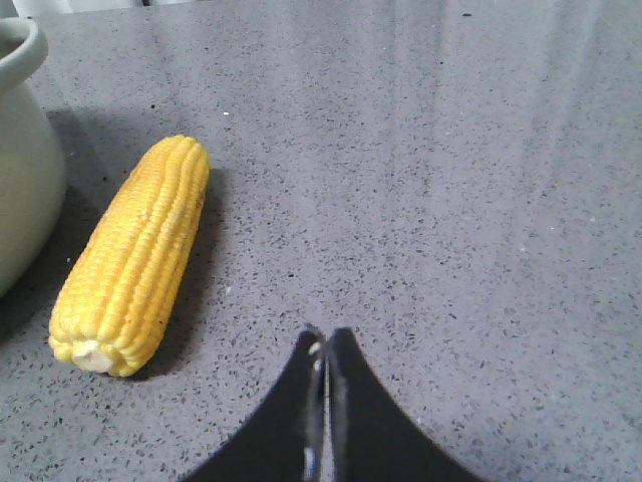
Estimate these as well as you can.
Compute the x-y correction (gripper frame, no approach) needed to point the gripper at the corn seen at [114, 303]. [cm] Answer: 9.1cm to the left; 3.5cm down
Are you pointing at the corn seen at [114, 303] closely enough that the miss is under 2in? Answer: No
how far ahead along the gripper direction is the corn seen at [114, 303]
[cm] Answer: About 9.5cm
